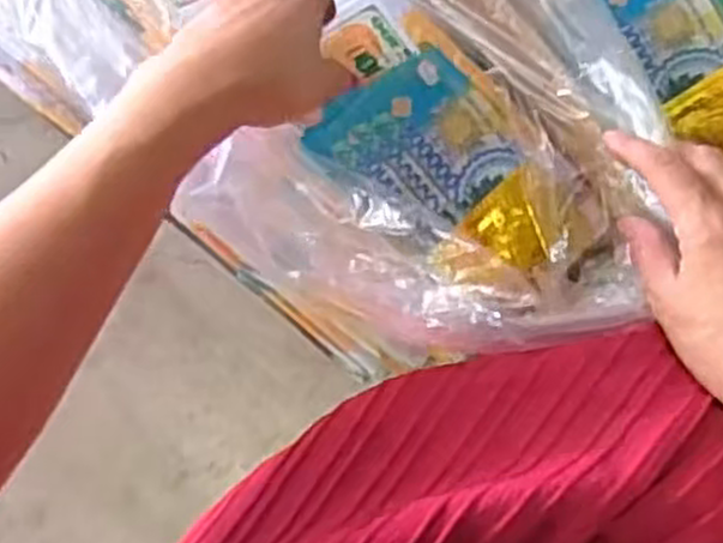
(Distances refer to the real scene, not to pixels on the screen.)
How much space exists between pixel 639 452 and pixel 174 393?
1.518 feet

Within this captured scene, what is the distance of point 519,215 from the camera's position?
0.55 meters

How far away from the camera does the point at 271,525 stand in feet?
1.32

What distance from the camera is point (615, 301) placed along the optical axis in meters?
0.47

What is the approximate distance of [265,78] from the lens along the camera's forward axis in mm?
424

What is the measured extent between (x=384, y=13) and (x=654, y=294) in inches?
9.44

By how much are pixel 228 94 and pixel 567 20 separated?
210mm

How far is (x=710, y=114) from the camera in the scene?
1.984 feet

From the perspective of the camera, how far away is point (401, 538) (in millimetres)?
362

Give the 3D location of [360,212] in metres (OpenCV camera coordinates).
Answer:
(0.000, -0.034, 0.534)

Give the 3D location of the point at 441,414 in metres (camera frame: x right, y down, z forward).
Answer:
(0.036, 0.062, 0.427)

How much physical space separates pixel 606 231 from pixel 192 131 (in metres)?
0.25

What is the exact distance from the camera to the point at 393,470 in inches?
16.29

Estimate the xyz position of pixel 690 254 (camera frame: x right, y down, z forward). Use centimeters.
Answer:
(15.1, -0.8, 43.7)

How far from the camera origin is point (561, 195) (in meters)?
0.55

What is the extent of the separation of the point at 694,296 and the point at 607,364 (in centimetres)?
5.0

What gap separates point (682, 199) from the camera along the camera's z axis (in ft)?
1.45

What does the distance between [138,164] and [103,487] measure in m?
0.49
